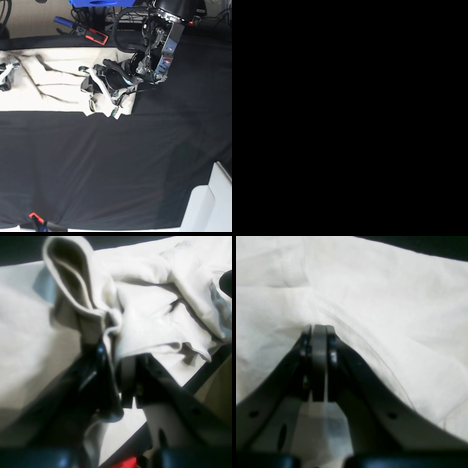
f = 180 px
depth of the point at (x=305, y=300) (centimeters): 11.9
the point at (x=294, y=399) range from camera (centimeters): 7.8
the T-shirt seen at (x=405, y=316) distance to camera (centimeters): 14.4
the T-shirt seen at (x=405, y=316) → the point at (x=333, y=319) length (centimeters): 5.6
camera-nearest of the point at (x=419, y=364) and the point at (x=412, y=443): point at (x=412, y=443)
